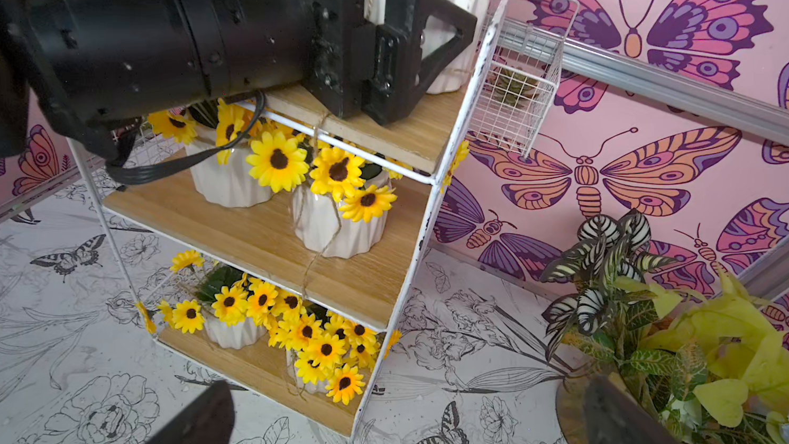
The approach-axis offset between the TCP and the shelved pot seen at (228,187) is 10 inches.
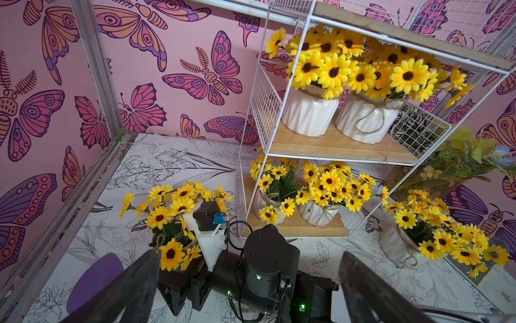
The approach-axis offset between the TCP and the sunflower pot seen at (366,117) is 10 inches.
